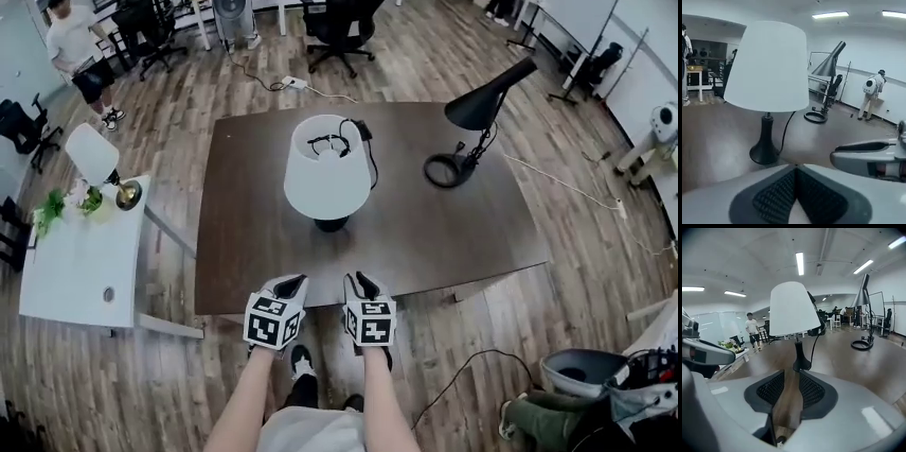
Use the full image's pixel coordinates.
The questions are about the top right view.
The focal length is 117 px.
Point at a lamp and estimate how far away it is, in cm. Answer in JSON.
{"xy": [770, 66], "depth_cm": 21.7}
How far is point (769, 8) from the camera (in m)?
3.150
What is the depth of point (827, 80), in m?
3.500
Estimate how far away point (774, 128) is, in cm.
50.9
